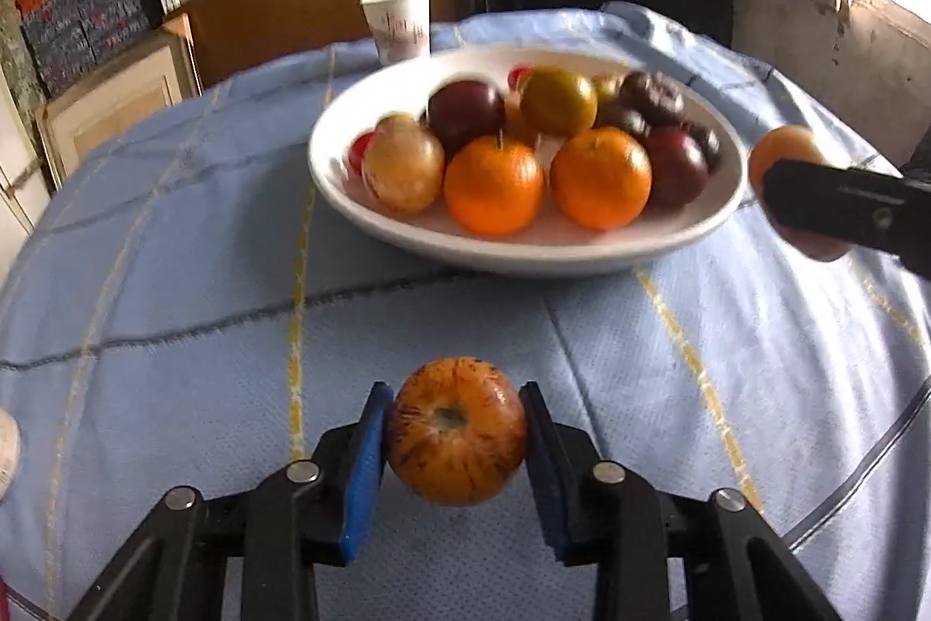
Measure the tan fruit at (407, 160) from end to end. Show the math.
Real size ≈ 3.9 cm
Edges: (372, 196), (432, 136)
Apparent size = √((432 - 372)² + (196 - 136)²) = 85 px
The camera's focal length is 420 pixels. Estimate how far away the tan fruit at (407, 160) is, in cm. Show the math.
Depth = focal length · real size / apparent size = 420 · 3.9 / 85 = 19.3 cm
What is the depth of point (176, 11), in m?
0.802
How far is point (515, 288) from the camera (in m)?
0.182
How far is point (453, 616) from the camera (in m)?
0.100
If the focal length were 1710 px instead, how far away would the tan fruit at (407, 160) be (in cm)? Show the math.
Depth = focal length · real size / apparent size = 1710 · 3.9 / 85 = 78.5 cm
